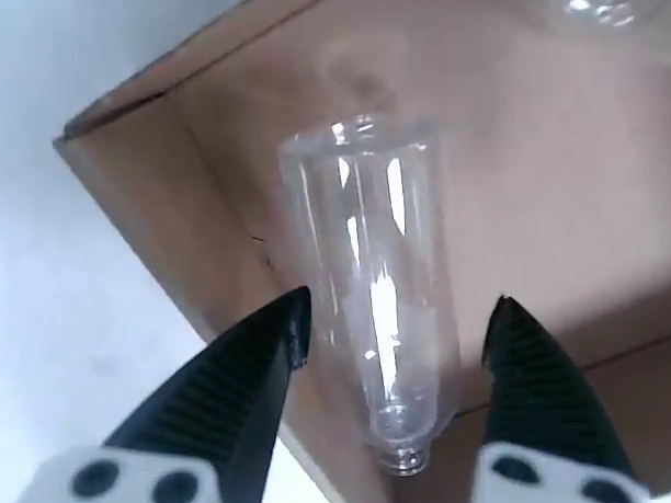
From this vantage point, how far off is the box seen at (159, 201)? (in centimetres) 12.7cm
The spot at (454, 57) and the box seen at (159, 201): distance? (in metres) 0.093m
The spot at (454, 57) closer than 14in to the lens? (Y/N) Y
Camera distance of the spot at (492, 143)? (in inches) 6.1in
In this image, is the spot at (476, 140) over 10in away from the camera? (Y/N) N
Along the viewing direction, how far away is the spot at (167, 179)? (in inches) 5.3in
